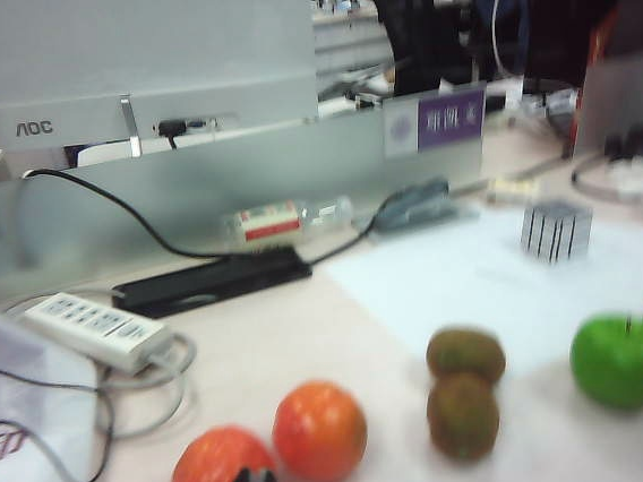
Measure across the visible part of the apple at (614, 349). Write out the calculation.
True span ≈ 8.0 cm
Edges: (614, 315), (614, 406)
Apparent span = 406 - 315 = 91 px
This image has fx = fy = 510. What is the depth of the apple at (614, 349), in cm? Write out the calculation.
Depth = focal length · true span / apparent span = 510 · 8.0 / 91 = 44.8 cm
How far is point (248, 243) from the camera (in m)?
0.73
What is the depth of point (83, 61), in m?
0.80
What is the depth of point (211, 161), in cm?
73.7
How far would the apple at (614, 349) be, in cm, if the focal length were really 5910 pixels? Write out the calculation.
Depth = focal length · true span / apparent span = 5910 · 8.0 / 91 = 519.6 cm
